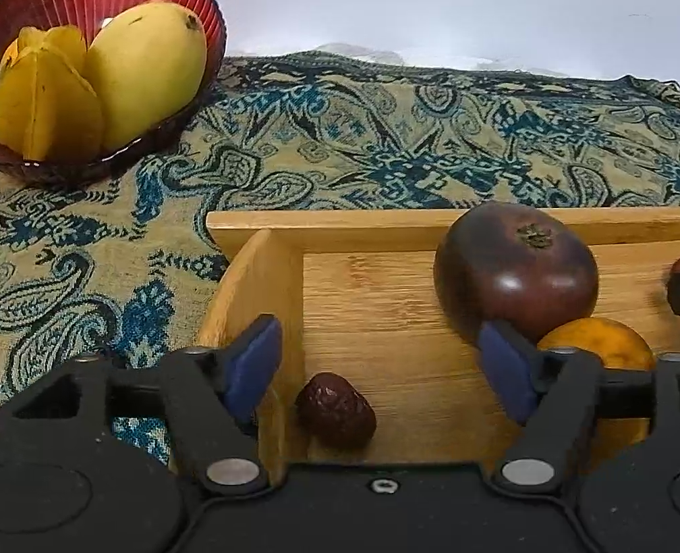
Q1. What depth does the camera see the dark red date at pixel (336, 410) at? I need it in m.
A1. ~0.16 m.

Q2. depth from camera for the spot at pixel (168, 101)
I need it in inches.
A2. ~11 in.

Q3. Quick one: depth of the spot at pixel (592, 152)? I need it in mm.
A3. ~325 mm.

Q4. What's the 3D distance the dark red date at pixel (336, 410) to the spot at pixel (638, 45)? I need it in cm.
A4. ~60 cm.

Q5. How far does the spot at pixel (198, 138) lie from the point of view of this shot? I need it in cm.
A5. ~30 cm.

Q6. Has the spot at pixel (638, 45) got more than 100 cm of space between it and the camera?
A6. No.

